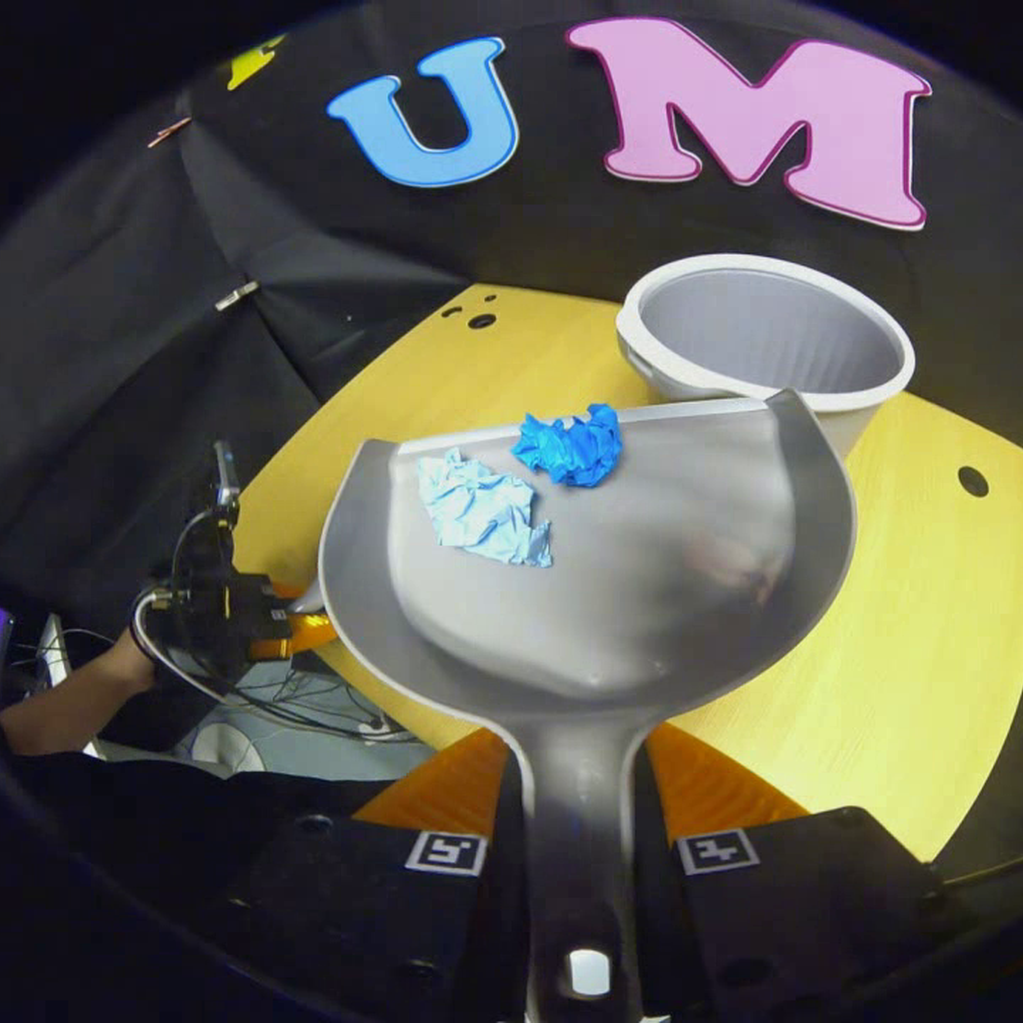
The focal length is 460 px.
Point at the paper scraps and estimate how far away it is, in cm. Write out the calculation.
Position in the image: (569, 444)
Edge pixels: (517, 459), (621, 441)
Span in the image = √((621 - 517)² + (459 - 441)²) = 106 px
True span ≈ 4.6 cm
Depth = focal length · true span / span in the image = 460 · 4.6 / 106 = 20.0 cm
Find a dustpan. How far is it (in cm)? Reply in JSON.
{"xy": [597, 597], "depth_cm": 17.4}
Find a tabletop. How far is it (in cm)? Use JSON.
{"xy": [939, 597], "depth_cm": 33.8}
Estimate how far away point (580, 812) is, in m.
0.087
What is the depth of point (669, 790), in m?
0.090
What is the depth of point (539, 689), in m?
0.153
